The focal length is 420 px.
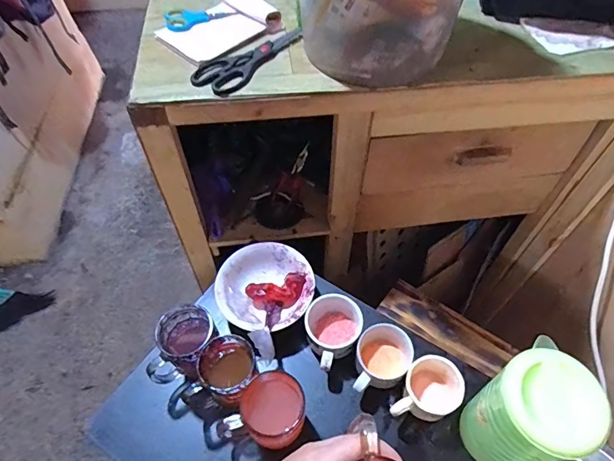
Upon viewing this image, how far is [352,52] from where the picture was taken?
558 mm

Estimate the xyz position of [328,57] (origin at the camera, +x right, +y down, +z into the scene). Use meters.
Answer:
(0.030, -0.236, 0.579)

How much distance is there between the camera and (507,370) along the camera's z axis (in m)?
0.467

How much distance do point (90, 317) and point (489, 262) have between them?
4.112ft

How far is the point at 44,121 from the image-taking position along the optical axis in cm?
166.7

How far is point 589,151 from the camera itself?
2.462 ft

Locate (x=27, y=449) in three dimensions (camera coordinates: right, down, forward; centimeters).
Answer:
(-77.0, 60.4, 120.1)

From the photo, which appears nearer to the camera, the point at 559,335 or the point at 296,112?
the point at 296,112

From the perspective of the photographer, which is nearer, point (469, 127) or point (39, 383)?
point (469, 127)

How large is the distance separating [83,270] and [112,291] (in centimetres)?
13.3

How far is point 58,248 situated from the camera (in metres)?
1.546

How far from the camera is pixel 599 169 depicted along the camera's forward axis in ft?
2.459

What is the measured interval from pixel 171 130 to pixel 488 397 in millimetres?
553

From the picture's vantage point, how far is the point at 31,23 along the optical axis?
1.409 meters

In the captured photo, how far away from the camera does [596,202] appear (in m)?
0.774

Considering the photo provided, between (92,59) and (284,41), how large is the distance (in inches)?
78.62

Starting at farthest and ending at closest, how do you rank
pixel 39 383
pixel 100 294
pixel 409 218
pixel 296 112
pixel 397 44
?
pixel 100 294 → pixel 39 383 → pixel 409 218 → pixel 296 112 → pixel 397 44

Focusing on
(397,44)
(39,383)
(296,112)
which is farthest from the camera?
(39,383)

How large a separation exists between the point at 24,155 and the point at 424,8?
1.410 metres

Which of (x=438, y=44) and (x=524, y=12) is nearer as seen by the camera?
(x=438, y=44)

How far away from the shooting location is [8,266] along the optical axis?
1507 millimetres

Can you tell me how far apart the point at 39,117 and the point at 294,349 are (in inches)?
59.93

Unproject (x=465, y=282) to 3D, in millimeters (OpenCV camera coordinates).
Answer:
(396, 130, 1044)
